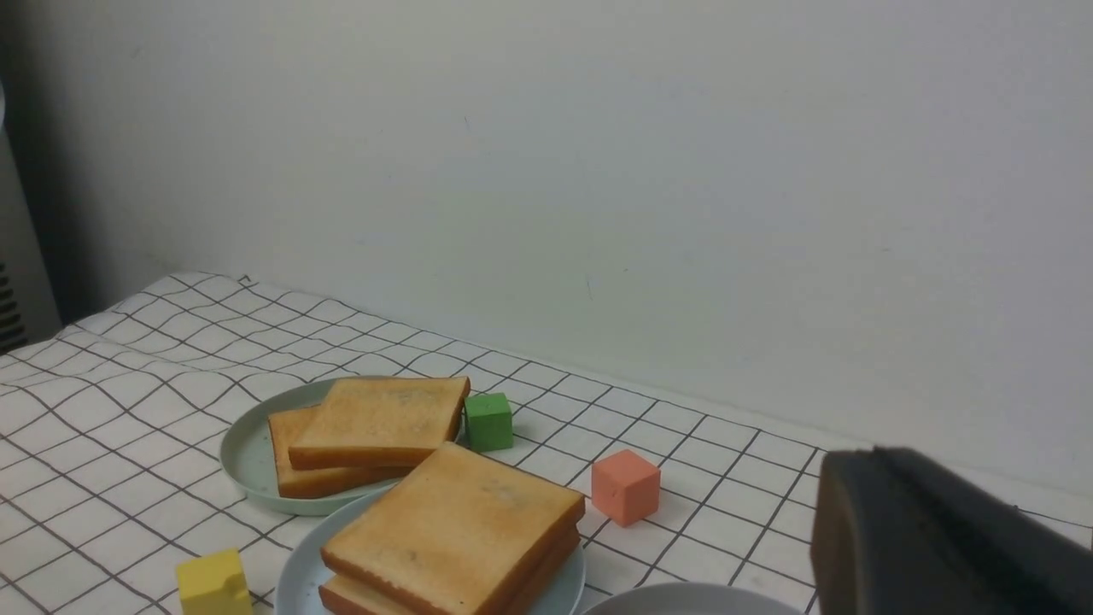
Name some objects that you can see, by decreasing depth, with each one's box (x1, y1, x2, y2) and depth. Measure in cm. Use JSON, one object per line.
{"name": "toasted bread slice", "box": [267, 407, 410, 499], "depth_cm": 63.8}
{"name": "round gray plate", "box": [219, 379, 397, 516], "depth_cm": 62.9}
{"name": "green cube", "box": [465, 393, 513, 452], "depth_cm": 62.8}
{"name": "toasted bread slice", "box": [289, 378, 470, 470], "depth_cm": 60.8}
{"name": "orange cube", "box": [592, 449, 661, 527], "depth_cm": 53.4}
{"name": "toasted bread slice", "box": [321, 443, 584, 615], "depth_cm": 46.9}

